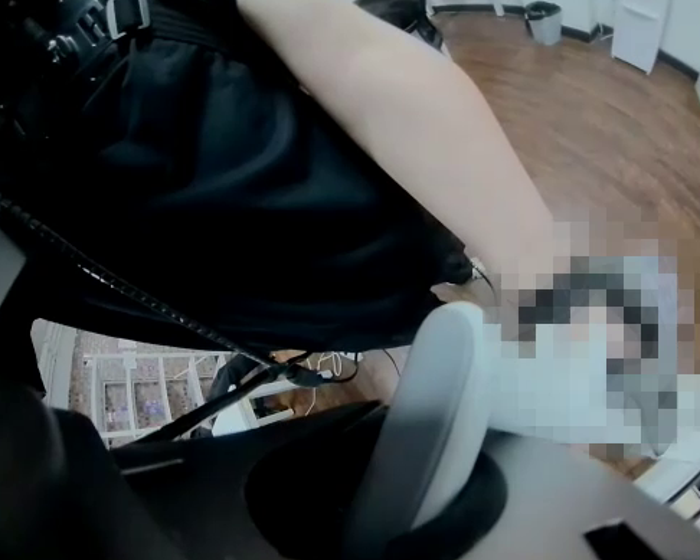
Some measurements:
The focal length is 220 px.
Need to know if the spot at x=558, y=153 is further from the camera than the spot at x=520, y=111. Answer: No.
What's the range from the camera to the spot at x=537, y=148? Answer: 83.7 cm.
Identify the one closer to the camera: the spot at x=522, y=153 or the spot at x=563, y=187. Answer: The spot at x=563, y=187.
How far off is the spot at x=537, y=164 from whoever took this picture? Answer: 83.9 cm.
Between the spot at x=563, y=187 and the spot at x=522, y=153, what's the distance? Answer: 31.3 cm.
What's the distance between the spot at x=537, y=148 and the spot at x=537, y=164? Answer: 11.0 cm.
